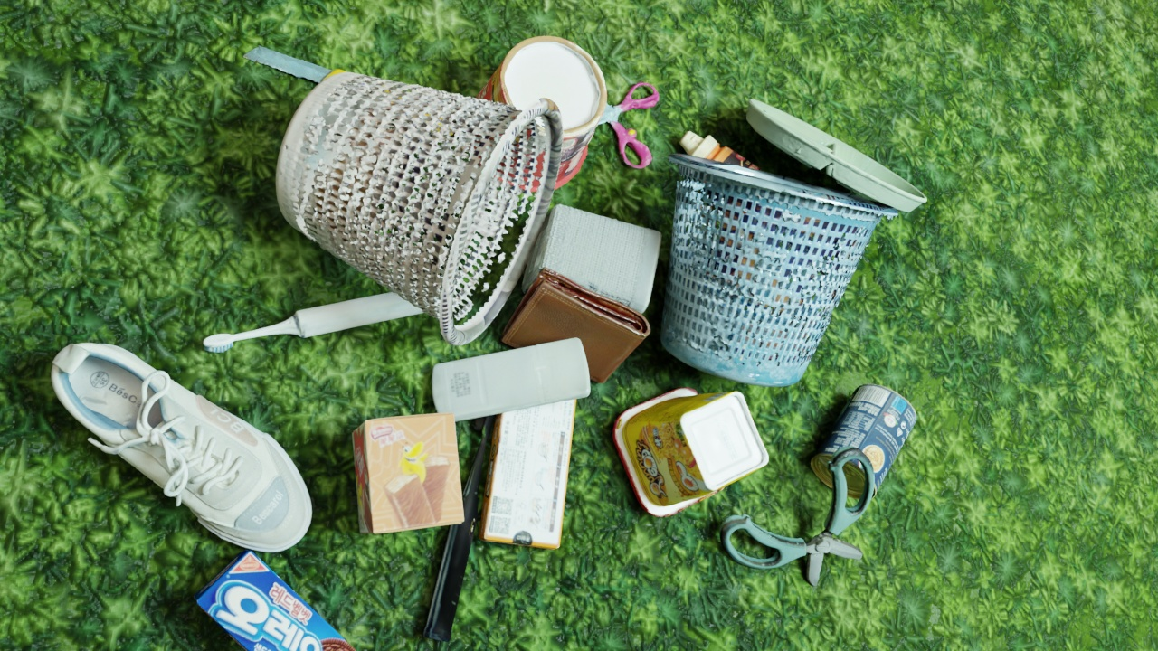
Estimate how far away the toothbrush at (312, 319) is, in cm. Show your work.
Opposite edges: (203, 345), (408, 302)
Physical size parallel to the image plane ≈ 19.3 cm
Apparent size = √((408 − 203)² + (345 − 302)²) = 209 px
Focal length ≈ 830 px
Distance = focal length × physical size ÷ apparent size = 830 × 19.3 ÷ 209 = 76.6 cm
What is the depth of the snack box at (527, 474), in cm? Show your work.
Opposite edges: (537, 406), (521, 544)
Physical size parallel to the image plane ≈ 13.6 cm
Apparent size = √((537 − 521)² + (544 − 406)²) = 139 px
Distance = focal length × physical size ÷ apparent size = 830 × 13.6 ÷ 139 = 81.2 cm
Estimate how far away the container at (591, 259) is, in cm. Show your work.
Opposite edges: (535, 245), (655, 269)
Physical size parallel to the image plane ≈ 12.6 cm
Apparent size = √((655 − 535)² + (269 − 245)²) = 122 px
Distance = focal length × physical size ÷ apparent size = 830 × 12.6 ÷ 122 = 85.7 cm
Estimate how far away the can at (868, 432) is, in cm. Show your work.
Opposite edges: (892, 389), (829, 487)
Physical size parallel to the image plane ≈ 13.0 cm
Apparent size = √((892 − 829)² + (487 − 389)²) = 117 px
Distance = focal length × physical size ÷ apparent size = 830 × 13.0 ÷ 117 = 92.2 cm
